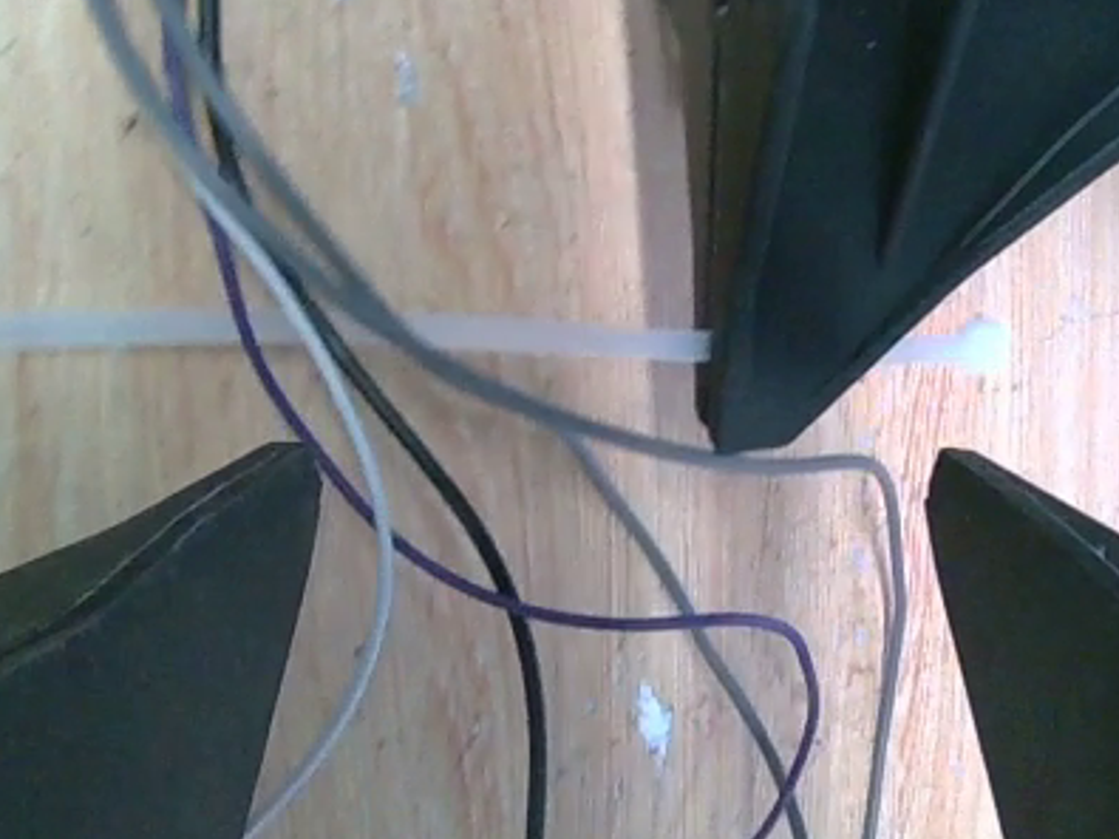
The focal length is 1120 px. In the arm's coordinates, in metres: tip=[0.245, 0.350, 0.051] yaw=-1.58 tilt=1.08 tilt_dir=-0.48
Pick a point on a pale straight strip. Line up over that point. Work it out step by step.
Pale straight strip: at (29, 333)
Where the gripper would land: (444, 456)
Gap right in the image ~ -0.062 m
Gap up in the image ~ 0.019 m
Image right, in the arm's axes = (cos(yaw), sin(yaw)) = (cos(-1.58), sin(-1.58)) = (-0.009, -1.000)
Image up, in the arm's axes = (-sin(yaw), cos(yaw)) = (1.000, -0.009)
Move = gap right * image right + gap up * image up = -0.062 * (-0.009, -1.000) + 0.019 * (1.000, -0.009) = (0.020, 0.062) m
New position = tip + move = (0.245, 0.350) + (0.020, 0.062) = (0.265, 0.412) m
Distance to move = sqrt(0.020**2 + 0.062**2) = 0.065 m
Already lined up (within 0.02 m)? 0.065 >= 0.02, so no
